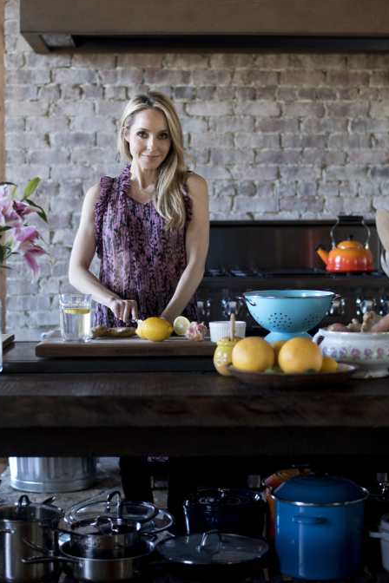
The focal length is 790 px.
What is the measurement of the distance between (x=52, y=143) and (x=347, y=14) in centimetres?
161

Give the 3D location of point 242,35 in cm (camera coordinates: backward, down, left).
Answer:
(-362, -119, -22)

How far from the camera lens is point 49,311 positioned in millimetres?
4127

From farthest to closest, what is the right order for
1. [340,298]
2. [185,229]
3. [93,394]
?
[340,298] → [185,229] → [93,394]

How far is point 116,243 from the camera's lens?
2.62 m

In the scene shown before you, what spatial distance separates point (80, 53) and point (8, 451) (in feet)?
9.42

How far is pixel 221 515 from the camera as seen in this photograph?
182 cm

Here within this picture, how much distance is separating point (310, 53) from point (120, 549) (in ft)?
10.1

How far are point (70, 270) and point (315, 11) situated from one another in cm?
184

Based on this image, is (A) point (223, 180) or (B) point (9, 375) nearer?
(B) point (9, 375)

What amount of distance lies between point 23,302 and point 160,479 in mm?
1340

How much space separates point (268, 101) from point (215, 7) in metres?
0.68

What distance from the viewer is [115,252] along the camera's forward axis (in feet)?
8.60

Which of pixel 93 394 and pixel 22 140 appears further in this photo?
pixel 22 140

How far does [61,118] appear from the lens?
4.06 meters

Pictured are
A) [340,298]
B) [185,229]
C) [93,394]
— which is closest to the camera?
[93,394]

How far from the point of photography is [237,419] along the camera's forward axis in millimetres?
1471

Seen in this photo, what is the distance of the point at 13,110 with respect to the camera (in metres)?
4.05

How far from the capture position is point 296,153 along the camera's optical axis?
414 centimetres

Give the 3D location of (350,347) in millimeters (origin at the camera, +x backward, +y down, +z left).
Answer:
(-1663, 117, -327)

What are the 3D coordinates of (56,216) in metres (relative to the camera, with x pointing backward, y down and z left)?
(-4.10, -0.39, 0.72)

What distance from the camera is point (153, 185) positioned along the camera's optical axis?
267cm

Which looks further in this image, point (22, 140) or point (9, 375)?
point (22, 140)
